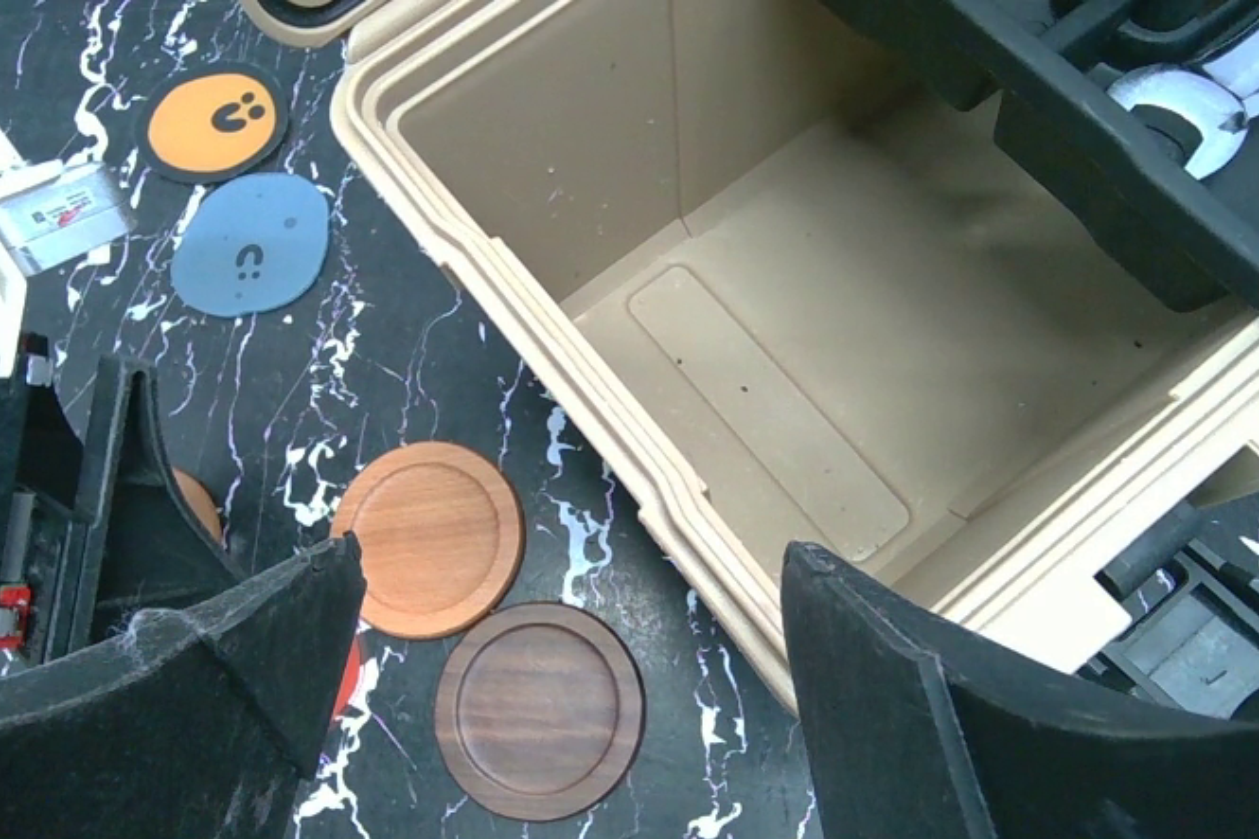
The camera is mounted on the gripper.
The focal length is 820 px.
Checking: how far is the grey-blue coaster at x=250, y=243 from my camera right now? In centimeters, please.
About 43.2 cm.
Checking: how far is the orange marked coaster at x=216, y=124 from my camera right now? In centimeters, please.
About 45.6 cm.
Checking: how far is the wrench at x=1242, y=69 from my camera right now? In centimeters, please.
About 25.8 cm.
For the log: distance between the grey-blue coaster at x=250, y=243 and the orange marked coaster at x=216, y=124? In centimeters, please.
About 8.3 cm.
How wide must the gripper open to fit around the grey-blue coaster at x=250, y=243? In centimeters, please.
About 8.3 cm.
